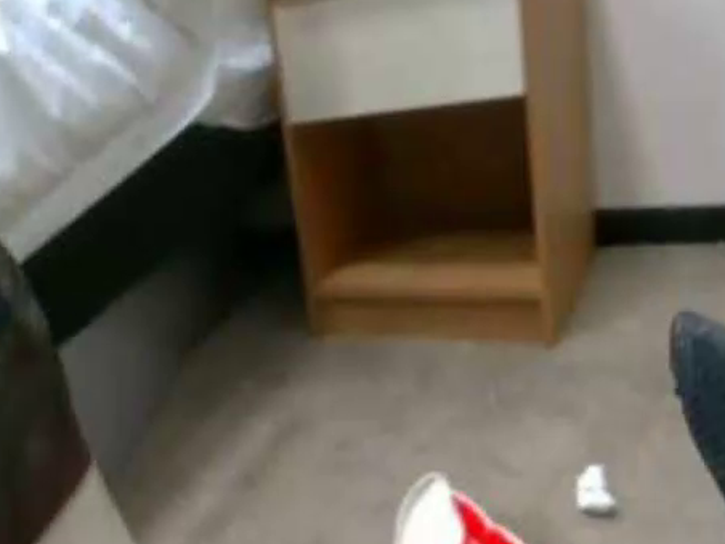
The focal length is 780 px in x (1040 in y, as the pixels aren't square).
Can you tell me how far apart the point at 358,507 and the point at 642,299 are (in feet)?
1.728

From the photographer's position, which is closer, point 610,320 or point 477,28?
point 477,28

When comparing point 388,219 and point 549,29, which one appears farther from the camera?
point 388,219

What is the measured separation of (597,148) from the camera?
1.313 m

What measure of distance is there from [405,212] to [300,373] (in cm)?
35.6

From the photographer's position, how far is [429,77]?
105.8cm

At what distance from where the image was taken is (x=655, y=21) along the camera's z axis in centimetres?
122.3

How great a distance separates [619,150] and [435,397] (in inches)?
18.91

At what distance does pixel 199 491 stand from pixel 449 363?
0.376m

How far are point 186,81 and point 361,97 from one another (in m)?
0.250

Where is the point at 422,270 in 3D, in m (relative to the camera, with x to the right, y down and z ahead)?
(0.089, 0.000, 1.222)

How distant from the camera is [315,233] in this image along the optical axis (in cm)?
124.0

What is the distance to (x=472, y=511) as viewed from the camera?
2.609 ft

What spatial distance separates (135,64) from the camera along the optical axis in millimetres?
921

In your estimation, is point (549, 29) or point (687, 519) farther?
point (549, 29)

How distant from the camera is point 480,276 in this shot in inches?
46.01

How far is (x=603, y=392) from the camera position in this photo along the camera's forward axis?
3.262 ft

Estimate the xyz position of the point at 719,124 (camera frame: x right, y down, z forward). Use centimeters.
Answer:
(52.5, -16.1, 123.3)

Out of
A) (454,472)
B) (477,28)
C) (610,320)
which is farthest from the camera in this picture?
(610,320)

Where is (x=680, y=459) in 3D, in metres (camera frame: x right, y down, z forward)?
(0.338, 0.152, 0.866)

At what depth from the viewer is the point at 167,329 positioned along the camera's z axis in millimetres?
1216

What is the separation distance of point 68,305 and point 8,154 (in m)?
0.171

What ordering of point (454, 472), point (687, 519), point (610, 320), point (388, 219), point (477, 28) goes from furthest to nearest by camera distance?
point (388, 219)
point (610, 320)
point (477, 28)
point (454, 472)
point (687, 519)
